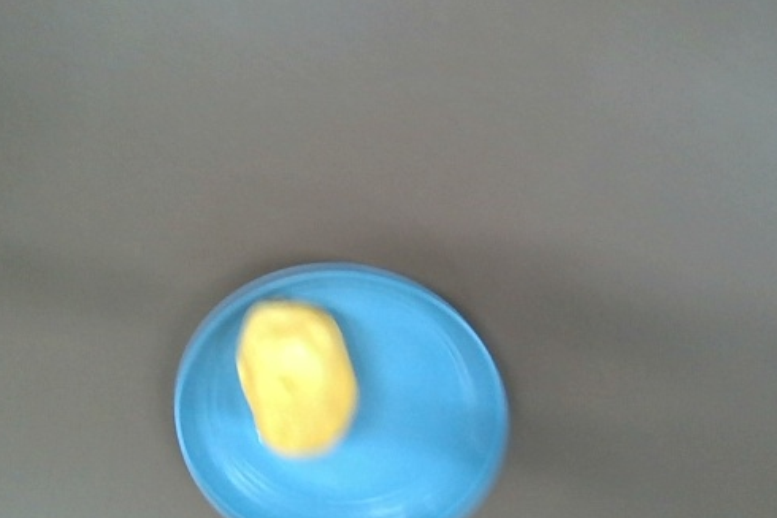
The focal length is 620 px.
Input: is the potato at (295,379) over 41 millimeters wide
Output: yep
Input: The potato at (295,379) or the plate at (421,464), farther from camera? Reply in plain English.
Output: The plate.
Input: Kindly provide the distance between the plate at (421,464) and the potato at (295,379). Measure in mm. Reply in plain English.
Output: About 118 millimeters, straight-line.
